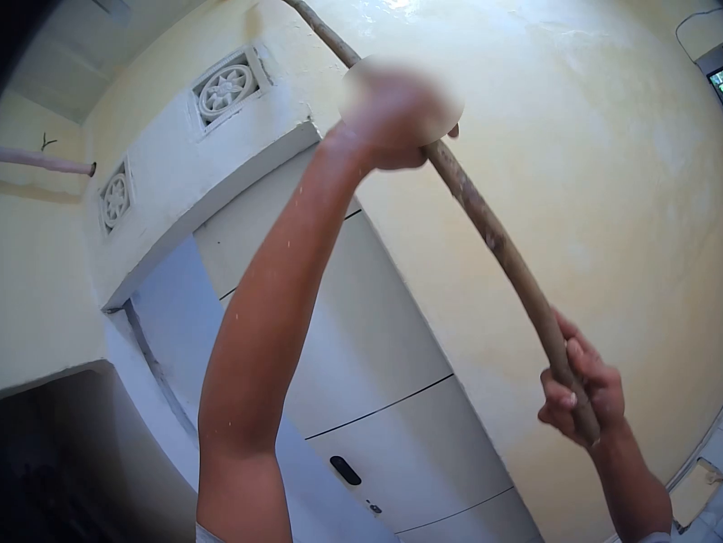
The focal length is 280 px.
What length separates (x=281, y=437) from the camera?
1.943ft

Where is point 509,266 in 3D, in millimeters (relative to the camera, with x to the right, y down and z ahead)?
(123, -5, 209)

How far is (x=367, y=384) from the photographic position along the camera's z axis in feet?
1.846

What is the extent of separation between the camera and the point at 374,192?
44.5 centimetres

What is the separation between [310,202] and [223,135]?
1.429ft

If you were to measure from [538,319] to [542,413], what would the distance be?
3.91 inches

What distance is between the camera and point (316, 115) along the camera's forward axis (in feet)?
1.523

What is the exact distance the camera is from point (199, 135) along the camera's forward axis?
483 millimetres

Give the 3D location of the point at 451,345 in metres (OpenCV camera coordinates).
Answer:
(0.151, 0.125, 0.444)

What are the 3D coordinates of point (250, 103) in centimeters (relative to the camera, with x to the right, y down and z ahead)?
(-23.8, -34.6, 47.0)

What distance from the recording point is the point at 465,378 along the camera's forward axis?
17.38 inches

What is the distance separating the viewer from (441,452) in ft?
1.853

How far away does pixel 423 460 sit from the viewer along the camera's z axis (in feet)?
1.854

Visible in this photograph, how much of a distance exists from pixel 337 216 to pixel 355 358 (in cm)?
40.6

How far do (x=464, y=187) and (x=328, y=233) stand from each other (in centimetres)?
12.4

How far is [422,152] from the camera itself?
9.83 inches
